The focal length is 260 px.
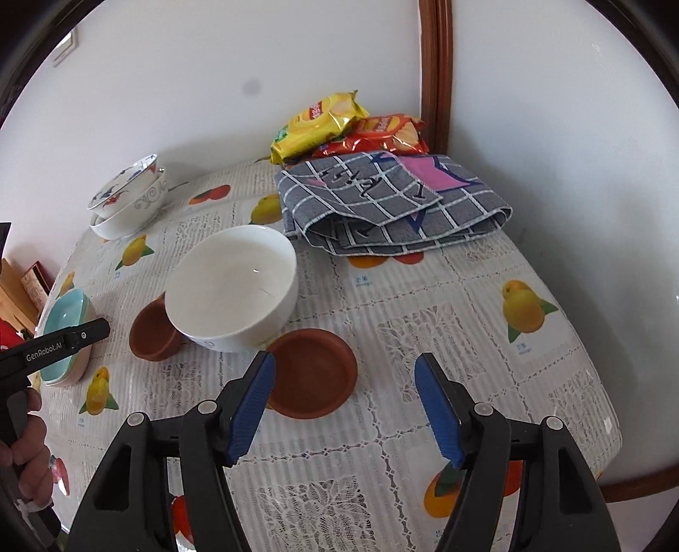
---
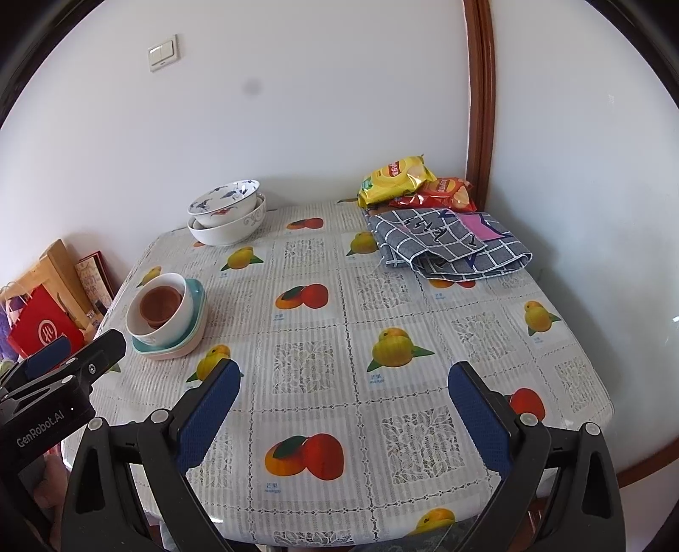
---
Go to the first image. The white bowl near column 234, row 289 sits 260 mm from the camera.
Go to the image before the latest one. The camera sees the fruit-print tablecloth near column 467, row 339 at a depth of 214 mm.
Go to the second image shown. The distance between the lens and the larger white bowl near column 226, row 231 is 493 mm.
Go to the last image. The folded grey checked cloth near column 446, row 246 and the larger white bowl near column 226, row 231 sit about 429 mm from each other.
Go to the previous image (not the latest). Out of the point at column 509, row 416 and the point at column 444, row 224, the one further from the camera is the point at column 444, row 224.
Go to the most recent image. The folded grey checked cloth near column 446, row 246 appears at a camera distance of 436 mm.
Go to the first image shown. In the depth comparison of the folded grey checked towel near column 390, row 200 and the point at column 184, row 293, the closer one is the point at column 184, row 293.
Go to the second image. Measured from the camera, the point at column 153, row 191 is 573 mm away.
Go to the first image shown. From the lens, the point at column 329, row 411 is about 159 mm away.
